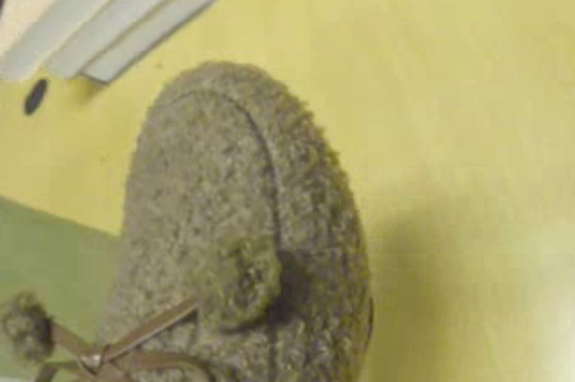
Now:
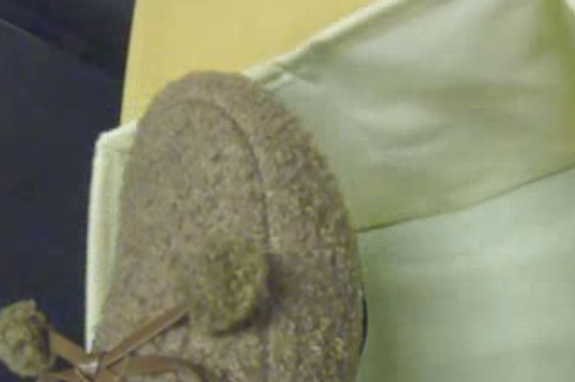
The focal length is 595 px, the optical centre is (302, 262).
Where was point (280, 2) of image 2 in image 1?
[49, 137]
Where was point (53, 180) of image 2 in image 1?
out of view
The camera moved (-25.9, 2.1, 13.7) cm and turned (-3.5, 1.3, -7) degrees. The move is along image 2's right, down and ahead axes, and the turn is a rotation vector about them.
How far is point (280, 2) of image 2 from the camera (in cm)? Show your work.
Match in image 1: (49, 137)
Lens distortion: too large to triangulate
Depth by eye ~ 46.9 cm
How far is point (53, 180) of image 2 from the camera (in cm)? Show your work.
Match in image 1: out of view, so can't triangulate
Depth by eye ~ 85.8 cm
